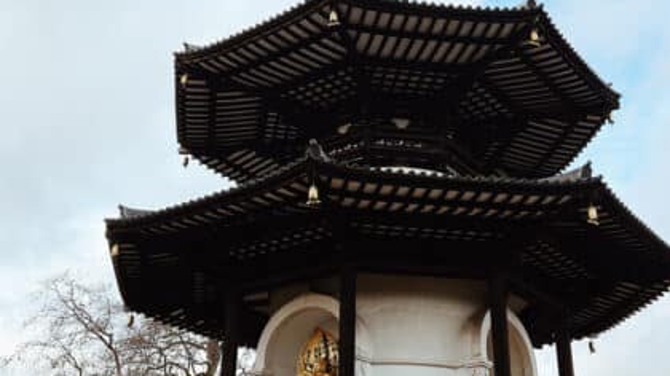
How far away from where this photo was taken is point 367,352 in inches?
577

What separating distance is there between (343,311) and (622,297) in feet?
23.7

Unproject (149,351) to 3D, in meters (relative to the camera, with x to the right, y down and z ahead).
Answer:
(-5.98, 5.26, 28.12)

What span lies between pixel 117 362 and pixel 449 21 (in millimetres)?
17476

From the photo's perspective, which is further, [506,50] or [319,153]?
[506,50]

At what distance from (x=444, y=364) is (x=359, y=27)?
590 centimetres

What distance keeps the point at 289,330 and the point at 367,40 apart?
552 cm

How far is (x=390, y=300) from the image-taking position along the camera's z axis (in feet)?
50.1

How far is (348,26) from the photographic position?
581 inches

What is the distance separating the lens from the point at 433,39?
15.2 metres

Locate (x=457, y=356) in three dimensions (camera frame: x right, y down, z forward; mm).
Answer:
(2105, 2901, 15006)

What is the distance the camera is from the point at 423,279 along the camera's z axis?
15430 mm

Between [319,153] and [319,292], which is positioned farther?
[319,292]

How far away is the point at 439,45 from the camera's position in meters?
15.5

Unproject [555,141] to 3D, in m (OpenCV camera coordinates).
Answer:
(4.78, -1.02, 18.90)

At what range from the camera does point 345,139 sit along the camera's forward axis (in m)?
16.7

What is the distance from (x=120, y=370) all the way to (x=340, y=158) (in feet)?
47.5

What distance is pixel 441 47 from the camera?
15513mm

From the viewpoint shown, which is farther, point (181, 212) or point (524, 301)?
point (524, 301)

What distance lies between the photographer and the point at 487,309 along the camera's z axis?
15.4m

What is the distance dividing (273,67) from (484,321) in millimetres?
6010
